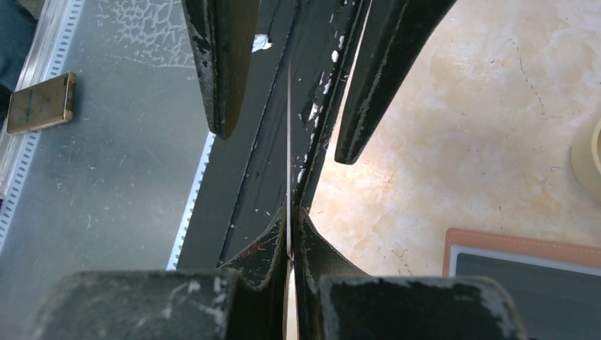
Prompt: Kindly provide the distance between the point at 538,130 and the point at 200,115.
A) 58.8 cm B) 32.8 cm
Response: B

Prompt: Estimate the distance from the camera to the point at 200,115.
A) 4.9 cm B) 36.1 cm C) 9.5 cm D) 18.5 cm
Response: B

Prompt: How far from the camera would you say the point at 486,22 is?
A) 13.1 cm B) 25.6 cm
Response: B

